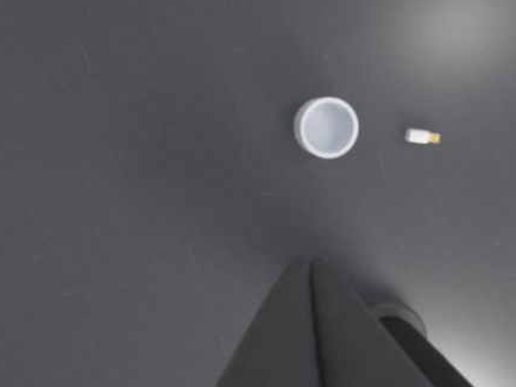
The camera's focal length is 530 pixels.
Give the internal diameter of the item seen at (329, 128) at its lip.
4.6 centimetres.
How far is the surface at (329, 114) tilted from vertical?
90 deg.
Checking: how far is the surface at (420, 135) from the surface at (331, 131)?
9.0 centimetres.
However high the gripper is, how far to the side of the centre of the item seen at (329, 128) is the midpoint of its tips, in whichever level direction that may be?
10.2 centimetres.
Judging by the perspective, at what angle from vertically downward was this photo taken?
14 deg.
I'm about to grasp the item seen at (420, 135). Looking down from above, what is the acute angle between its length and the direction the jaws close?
6 deg.
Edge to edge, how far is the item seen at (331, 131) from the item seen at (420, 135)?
6.1 centimetres.
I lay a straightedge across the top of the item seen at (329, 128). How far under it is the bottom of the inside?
2.1 centimetres.
